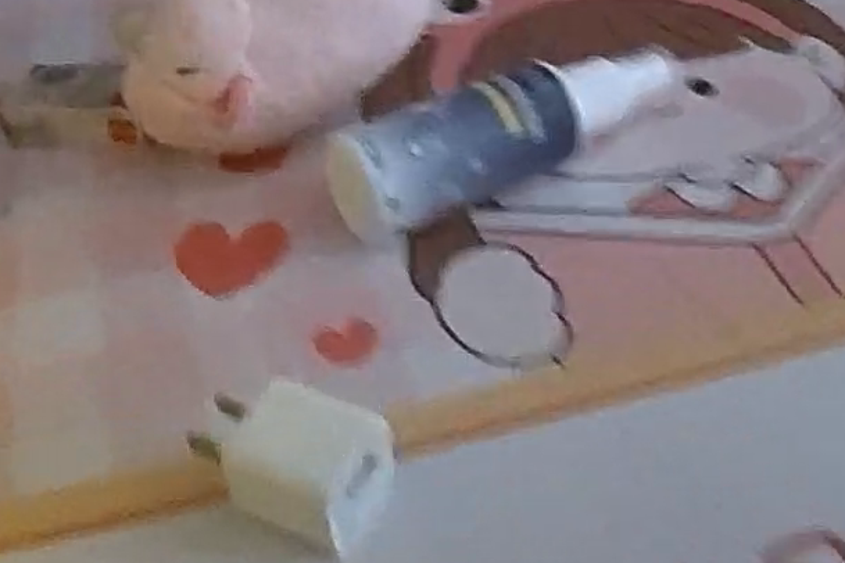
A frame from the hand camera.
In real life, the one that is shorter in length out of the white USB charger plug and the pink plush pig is the white USB charger plug.
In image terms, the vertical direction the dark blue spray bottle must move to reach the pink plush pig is up.
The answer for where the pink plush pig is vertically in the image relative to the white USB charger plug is up.
